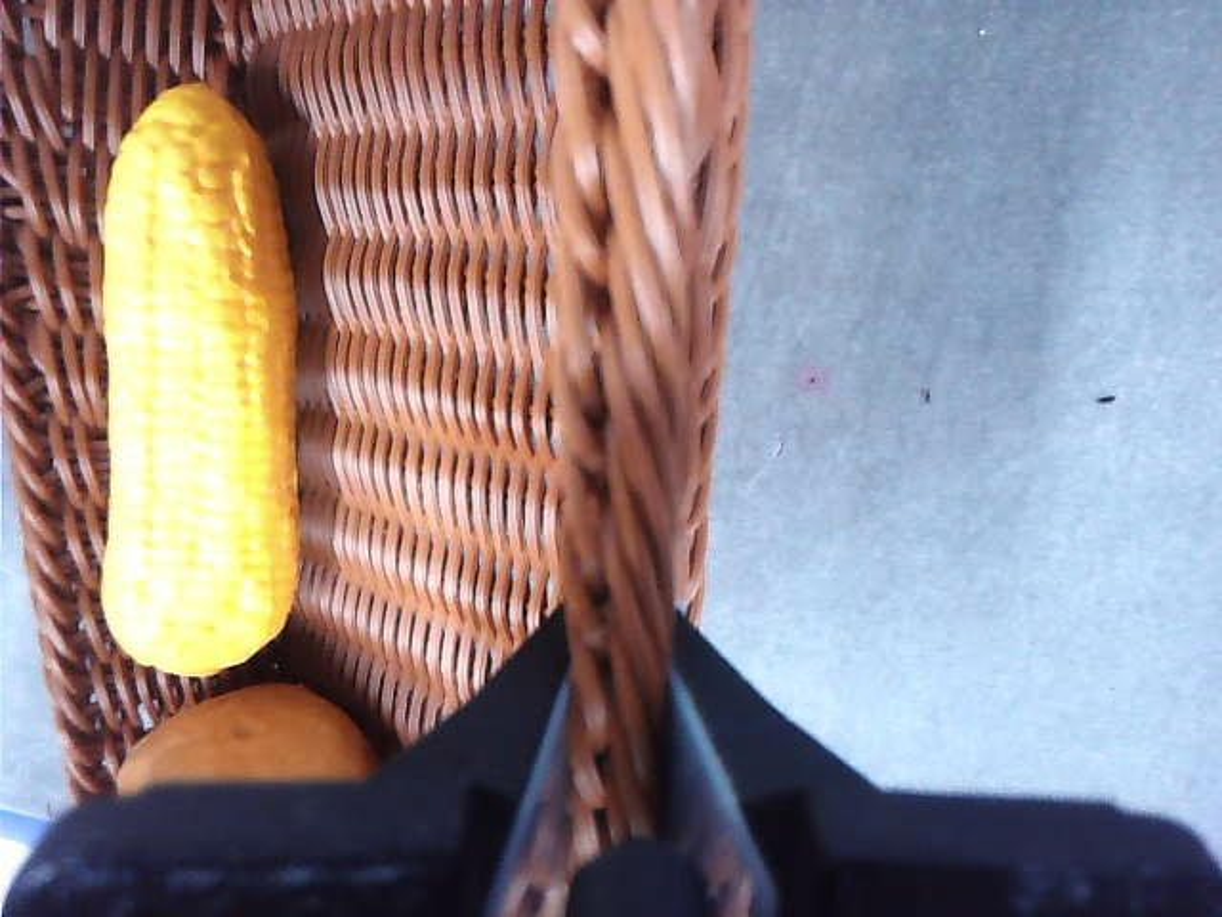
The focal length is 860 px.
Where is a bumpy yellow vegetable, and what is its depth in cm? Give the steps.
Position in the image: (197, 285)
Edges: (199, 673), (202, 85)
Size in pixels = √((202 − 199)² + (673 − 85)²) = 588 px
Real size ≈ 13.9 cm
Depth = focal length × real size ÷ size in pixels = 860 × 13.9 ÷ 588 = 20.3 cm
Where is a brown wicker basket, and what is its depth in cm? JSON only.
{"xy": [510, 253], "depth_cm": 17.6}
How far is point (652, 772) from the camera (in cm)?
10.0
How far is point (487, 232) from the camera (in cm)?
17.8
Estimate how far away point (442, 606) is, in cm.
20.1
